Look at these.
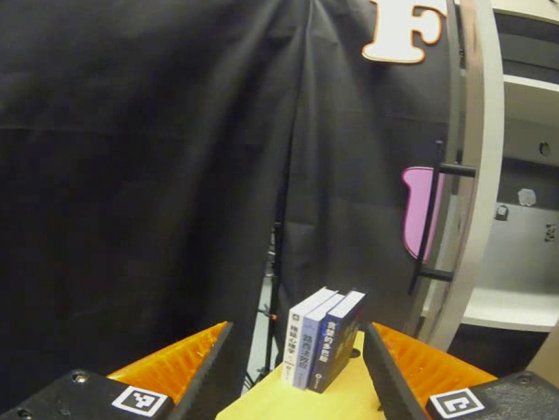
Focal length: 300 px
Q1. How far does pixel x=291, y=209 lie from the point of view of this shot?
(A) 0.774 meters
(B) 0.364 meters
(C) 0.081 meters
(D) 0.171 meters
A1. (A) 0.774 meters

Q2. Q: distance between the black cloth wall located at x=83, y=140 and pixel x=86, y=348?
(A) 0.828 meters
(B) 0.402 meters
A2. (B) 0.402 meters

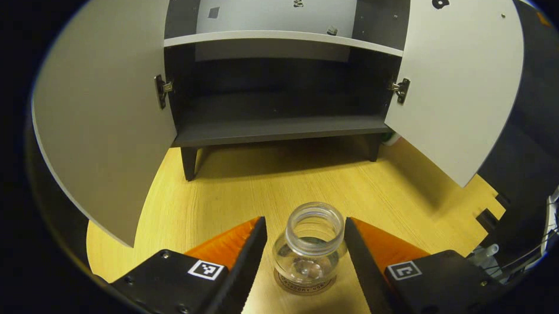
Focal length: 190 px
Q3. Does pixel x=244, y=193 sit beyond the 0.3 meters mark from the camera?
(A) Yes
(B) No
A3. (A) Yes

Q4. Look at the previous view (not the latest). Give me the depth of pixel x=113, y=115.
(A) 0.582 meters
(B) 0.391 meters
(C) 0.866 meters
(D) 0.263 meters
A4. (B) 0.391 meters

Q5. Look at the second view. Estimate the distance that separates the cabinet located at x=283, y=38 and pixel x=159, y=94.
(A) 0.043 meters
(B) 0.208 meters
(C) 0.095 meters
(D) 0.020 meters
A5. (B) 0.208 meters

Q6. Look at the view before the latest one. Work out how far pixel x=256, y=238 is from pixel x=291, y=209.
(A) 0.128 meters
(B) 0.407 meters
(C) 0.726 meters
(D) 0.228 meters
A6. (A) 0.128 meters

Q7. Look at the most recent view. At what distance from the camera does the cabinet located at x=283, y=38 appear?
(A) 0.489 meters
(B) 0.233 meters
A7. (B) 0.233 meters

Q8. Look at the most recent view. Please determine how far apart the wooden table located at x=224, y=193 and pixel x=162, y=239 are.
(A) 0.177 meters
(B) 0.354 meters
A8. (A) 0.177 meters

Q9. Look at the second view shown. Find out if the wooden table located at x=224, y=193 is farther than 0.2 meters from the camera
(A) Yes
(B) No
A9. (A) Yes

